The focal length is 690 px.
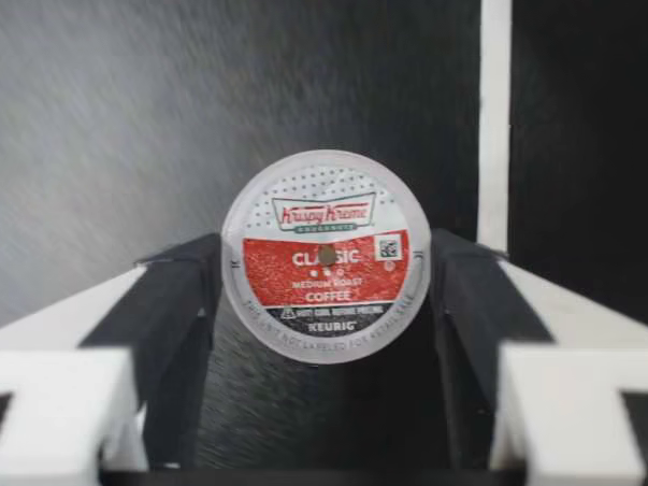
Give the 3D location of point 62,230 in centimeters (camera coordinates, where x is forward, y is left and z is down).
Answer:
(22.3, 8.6, -0.4)

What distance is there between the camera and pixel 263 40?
22.5 centimetres

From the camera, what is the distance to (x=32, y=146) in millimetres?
226

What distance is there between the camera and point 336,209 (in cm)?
12.7

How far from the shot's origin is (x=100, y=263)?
8.73 inches

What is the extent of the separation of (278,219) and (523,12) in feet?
0.45

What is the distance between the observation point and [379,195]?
12.7 centimetres

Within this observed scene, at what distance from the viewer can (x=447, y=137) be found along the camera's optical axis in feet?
0.72

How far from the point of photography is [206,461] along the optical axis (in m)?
0.21

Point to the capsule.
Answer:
(328, 257)

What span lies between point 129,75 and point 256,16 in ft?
0.15

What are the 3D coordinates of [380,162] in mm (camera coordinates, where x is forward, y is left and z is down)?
(220, -18, -26)

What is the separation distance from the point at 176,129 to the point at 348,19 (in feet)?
0.22

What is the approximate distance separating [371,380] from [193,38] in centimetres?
12.5

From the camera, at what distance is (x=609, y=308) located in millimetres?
212
